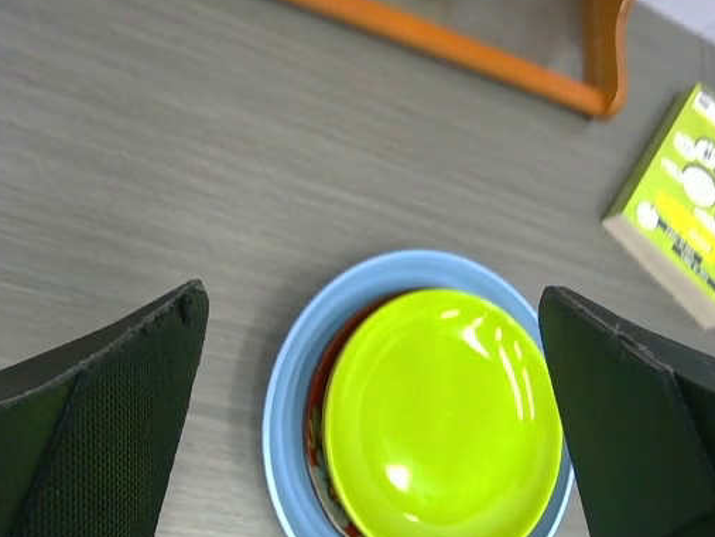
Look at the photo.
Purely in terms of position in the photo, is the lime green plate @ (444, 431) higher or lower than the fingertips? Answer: In the photo, the lime green plate @ (444, 431) appears lower than the fingertips.
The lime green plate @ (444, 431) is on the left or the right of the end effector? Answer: Right, that's it.
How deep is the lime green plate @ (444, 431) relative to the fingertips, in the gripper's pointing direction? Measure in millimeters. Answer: Around 34 mm to go.
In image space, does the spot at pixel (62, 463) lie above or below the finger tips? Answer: The spot at pixel (62, 463) appears below the finger tips in the camera image.
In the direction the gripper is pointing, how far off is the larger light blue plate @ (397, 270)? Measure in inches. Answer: 4.7 in more.
